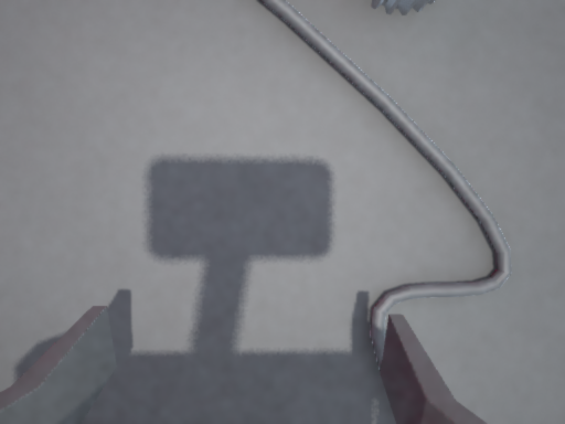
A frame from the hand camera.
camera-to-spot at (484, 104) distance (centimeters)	13.6
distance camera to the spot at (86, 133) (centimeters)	12.2
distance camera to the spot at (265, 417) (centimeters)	13.1
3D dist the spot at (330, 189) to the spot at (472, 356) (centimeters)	8.7
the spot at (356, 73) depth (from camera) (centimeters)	12.5
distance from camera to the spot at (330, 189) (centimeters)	13.1
